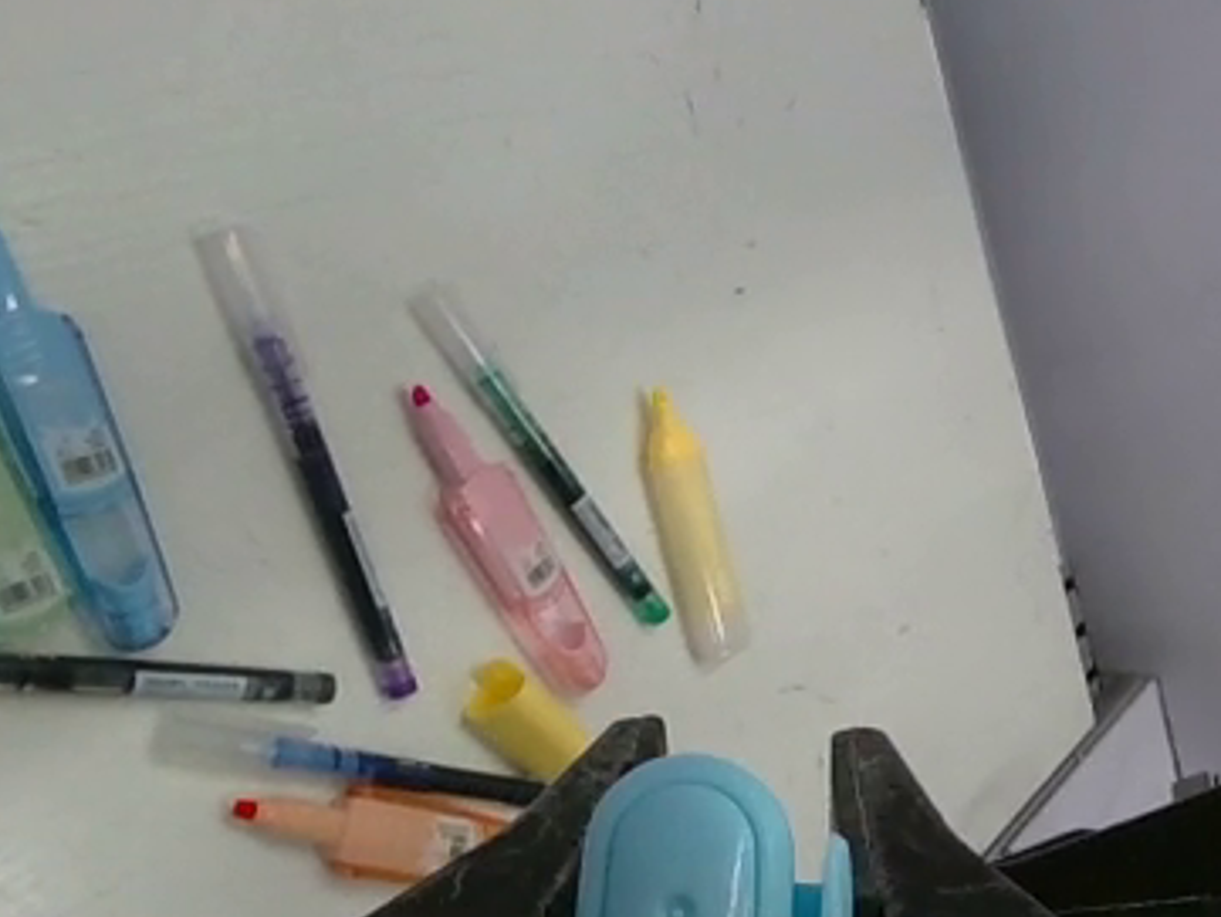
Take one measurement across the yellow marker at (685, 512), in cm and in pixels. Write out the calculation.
Physical size ~ 10.3 cm
Edge pixels: (655, 395), (722, 657)
Apparent size = sqrt((722 - 655)**2 + (657 - 395)**2) = 270 px
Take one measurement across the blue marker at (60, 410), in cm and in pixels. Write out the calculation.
Physical size ~ 2.4 cm
Edge pixels: (5, 436), (103, 390)
Apparent size = sqrt((103 - 5)**2 + (436 - 390)**2) = 108 px
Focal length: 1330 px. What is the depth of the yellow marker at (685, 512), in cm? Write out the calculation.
Distance from the camera = focal length * physical size / apparent size = 1330 * 10.3 / 270 = 50.7 cm
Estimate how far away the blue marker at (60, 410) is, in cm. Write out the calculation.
Distance from the camera = focal length * physical size / apparent size = 1330 * 2.4 / 108 = 29.6 cm
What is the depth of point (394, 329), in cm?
40.5
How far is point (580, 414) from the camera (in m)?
0.463
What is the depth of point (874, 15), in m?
0.606
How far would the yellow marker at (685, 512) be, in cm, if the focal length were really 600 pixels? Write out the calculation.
Distance from the camera = focal length * physical size / apparent size = 600 * 10.3 / 270 = 22.9 cm
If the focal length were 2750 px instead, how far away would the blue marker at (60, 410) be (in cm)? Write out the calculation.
Distance from the camera = focal length * physical size / apparent size = 2750 * 2.4 / 108 = 61.1 cm
